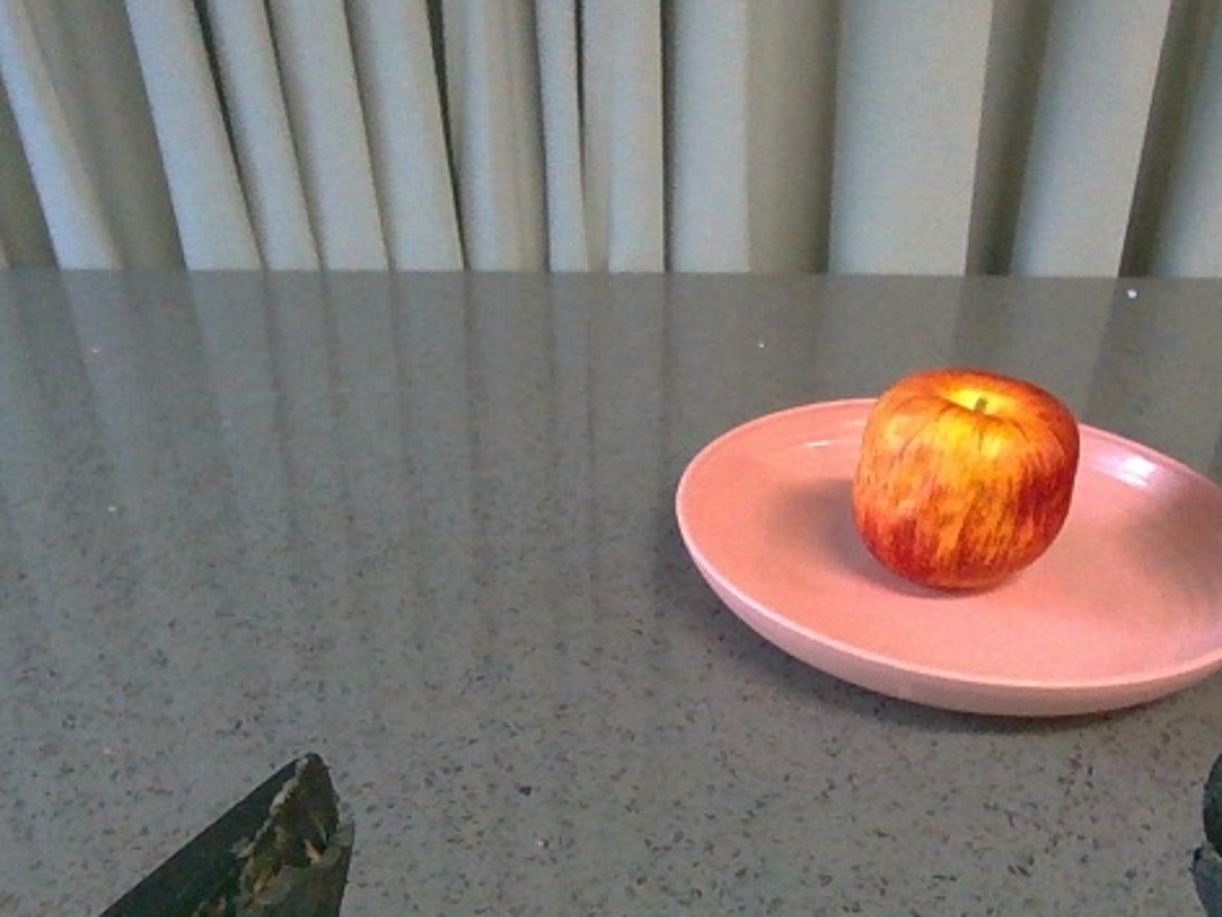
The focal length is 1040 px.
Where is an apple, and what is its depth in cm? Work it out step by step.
Location: (961, 490)
Edges: (942, 586), (987, 373)
Apparent size = √((987 − 942)² + (586 − 373)²) = 218 px
True size ≈ 7.1 cm
Depth = focal length × true size / apparent size = 1040 × 7.1 / 218 = 33.9 cm
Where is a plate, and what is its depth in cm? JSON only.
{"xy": [1158, 581], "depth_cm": 34.6}
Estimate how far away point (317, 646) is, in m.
0.324
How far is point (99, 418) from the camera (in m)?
0.491
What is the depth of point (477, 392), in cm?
52.3
